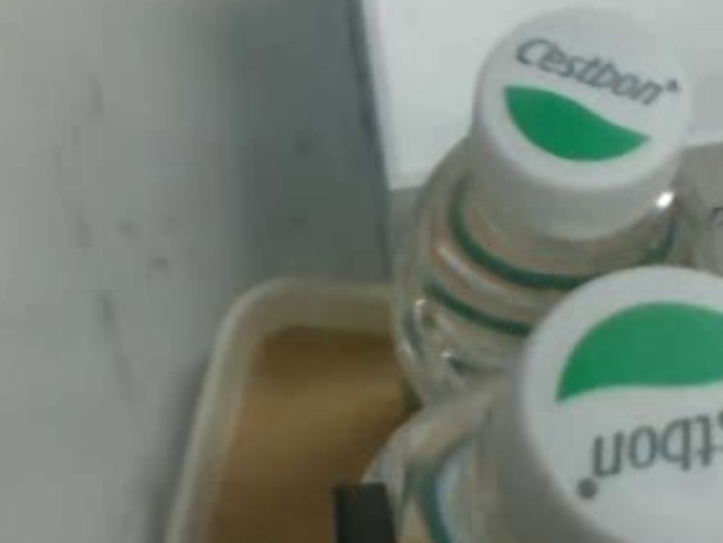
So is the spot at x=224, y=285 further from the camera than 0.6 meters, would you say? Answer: no
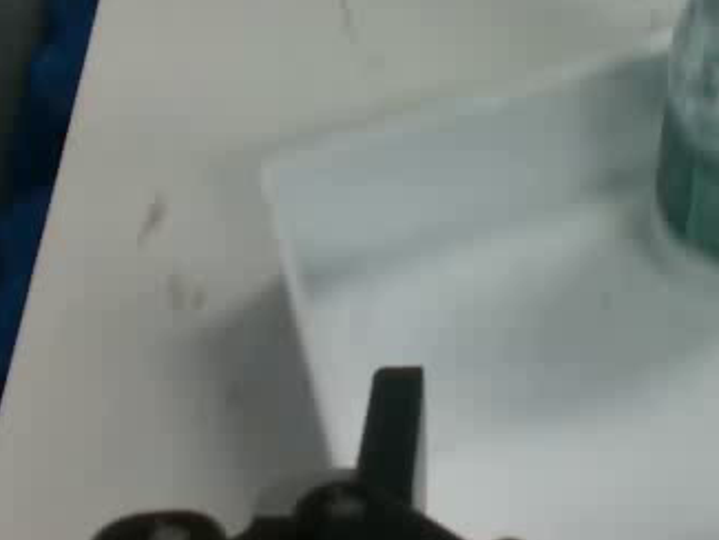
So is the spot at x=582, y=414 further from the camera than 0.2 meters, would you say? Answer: yes
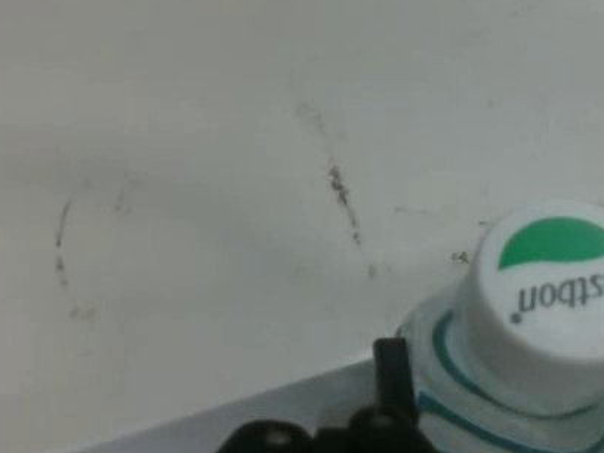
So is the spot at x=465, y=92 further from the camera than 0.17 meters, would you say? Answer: yes
